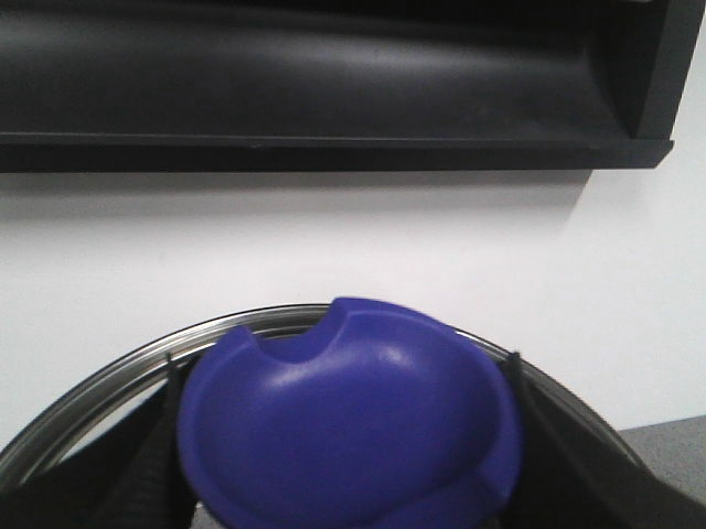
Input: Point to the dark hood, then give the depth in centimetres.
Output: (331,89), 35.2 cm
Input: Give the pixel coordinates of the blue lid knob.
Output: (353,430)
